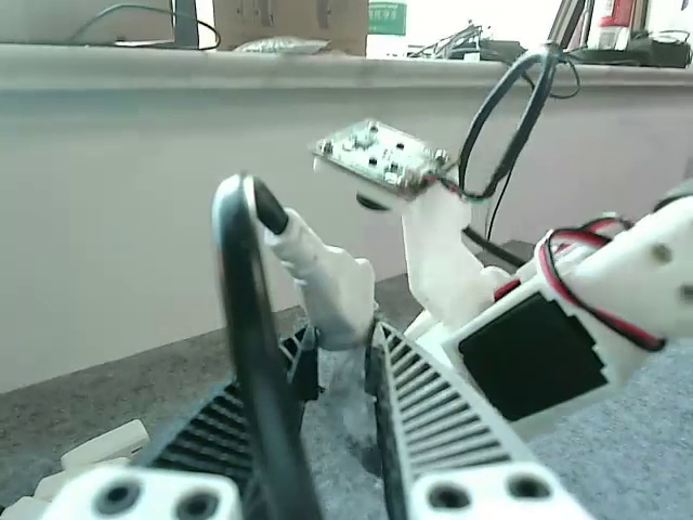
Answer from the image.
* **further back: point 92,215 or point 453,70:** point 453,70
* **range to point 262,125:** 492 mm
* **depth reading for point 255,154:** 494 mm
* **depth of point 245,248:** 73 mm
